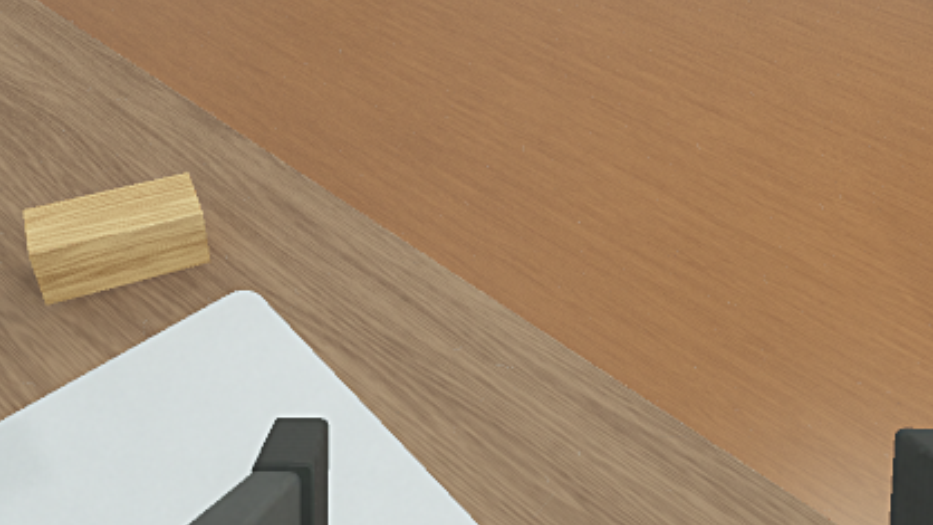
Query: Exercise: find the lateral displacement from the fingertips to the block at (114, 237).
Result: Left by 22 centimetres
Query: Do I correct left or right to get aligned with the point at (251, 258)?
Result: Left
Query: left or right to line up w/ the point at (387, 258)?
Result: Left
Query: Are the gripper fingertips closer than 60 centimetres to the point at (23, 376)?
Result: Yep
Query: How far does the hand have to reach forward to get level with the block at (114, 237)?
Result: About 36 centimetres
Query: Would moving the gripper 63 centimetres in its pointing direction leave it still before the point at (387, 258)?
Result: Nope
